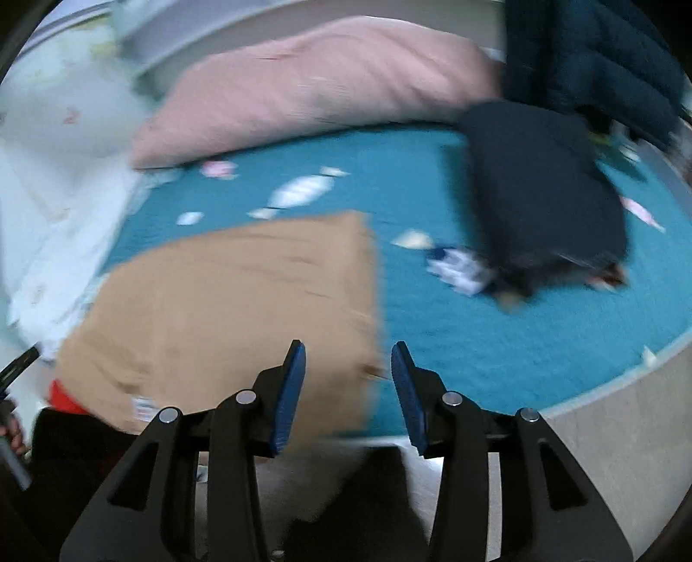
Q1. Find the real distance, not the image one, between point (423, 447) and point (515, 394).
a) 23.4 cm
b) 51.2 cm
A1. a) 23.4 cm

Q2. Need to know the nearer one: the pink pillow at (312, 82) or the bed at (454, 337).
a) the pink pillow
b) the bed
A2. b) the bed

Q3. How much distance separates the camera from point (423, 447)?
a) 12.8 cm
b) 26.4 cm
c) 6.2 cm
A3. c) 6.2 cm

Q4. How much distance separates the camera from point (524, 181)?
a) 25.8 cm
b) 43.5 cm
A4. a) 25.8 cm

